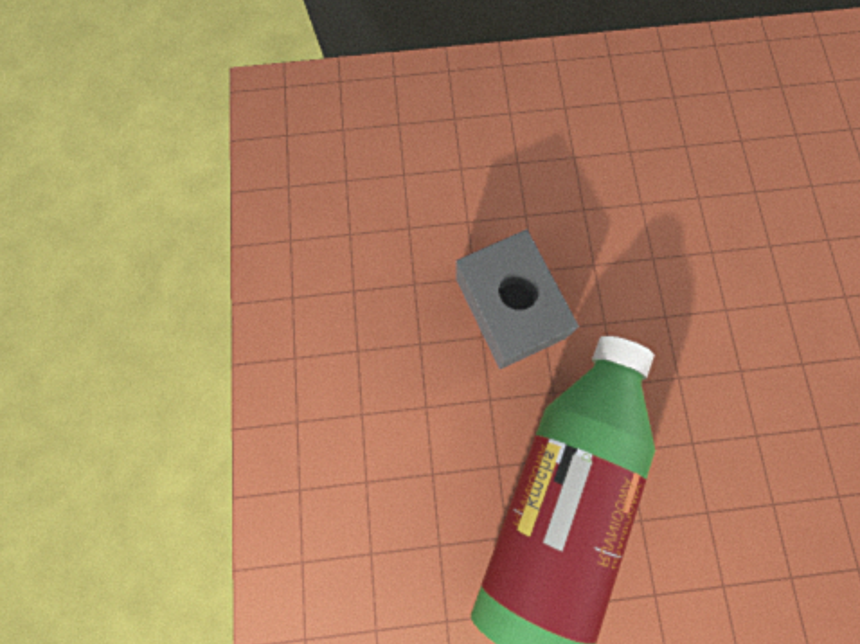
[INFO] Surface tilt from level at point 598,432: 12 degrees
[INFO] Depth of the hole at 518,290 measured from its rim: 2.5 centimeters
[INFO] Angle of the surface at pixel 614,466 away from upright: 78 degrees
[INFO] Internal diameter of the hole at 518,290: 2.2 centimeters
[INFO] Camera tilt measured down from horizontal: 77 degrees
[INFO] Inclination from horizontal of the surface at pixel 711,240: 0 degrees
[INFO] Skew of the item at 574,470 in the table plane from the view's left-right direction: 67 degrees
